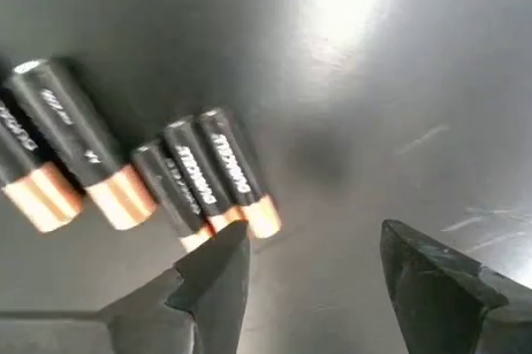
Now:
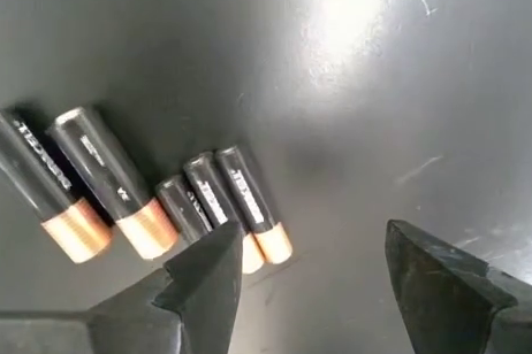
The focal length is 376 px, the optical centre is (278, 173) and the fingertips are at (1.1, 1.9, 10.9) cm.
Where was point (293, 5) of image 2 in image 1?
out of view
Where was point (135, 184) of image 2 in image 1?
[107, 147]
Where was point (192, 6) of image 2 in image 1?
out of view
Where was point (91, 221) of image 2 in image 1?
[59, 187]
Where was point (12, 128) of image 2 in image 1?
out of view
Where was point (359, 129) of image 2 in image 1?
[356, 105]
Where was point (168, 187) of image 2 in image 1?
[144, 152]
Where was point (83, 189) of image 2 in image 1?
[49, 151]
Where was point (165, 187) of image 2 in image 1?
[140, 152]
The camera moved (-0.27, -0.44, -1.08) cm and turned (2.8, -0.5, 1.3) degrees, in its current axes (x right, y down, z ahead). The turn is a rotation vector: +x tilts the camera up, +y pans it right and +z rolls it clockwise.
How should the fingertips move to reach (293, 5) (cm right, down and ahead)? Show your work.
Match in image 1: out of view, so can't triangulate
Depth by eye ≈ 11.4 cm
Right of the camera = (x - centre x) * depth / focal length = (293 - 278) * 11.4 / 376 = 0.5 cm
Down from the camera = (y - centre y) * depth / focal length = (5 - 173) * 11.4 / 376 = -5.1 cm
From the fingertips = (right, down, depth) - fingertips = (0.5, -5.1, 11.4) - (1.1, 1.9, 10.9) = (-0.6, -7.0, 0.5) cm
Between the fingers? no
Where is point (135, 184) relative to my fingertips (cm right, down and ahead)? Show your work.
Match in image 1: (107, 147)
Lens distortion: small
With the camera's turn undone = (107, 147) rotated by (-2.8, 0.5, -1.3) degrees = (111, 169)
Parallax in x = 111 - 135 = -24 px
Pixels from centre = 111 - 278 = -167 px
Depth = (focal length * move right - pixels from centre * move ahead) / parallax = (376 * (-0.27) - (-167) * (-1.08)) / (-24) = (-101.52 - 180.36) / (-24) = -281.88 / (-24) = 11.7 cm
Right of the camera = (x - centre x) * depth / focal length = (135 - 278) * 11.7 / 376 = -4.4 cm
Down from the camera = (y - centre y) * depth / focal length = (184 - 173) * 11.7 / 376 = 0.3 cm
From the fingertips = (right, down, depth) - fingertips = (-4.4, 0.3, 11.7) - (1.1, 1.9, 10.9) = (-5.5, -1.6, 0.8) cm
Between the fingers? no
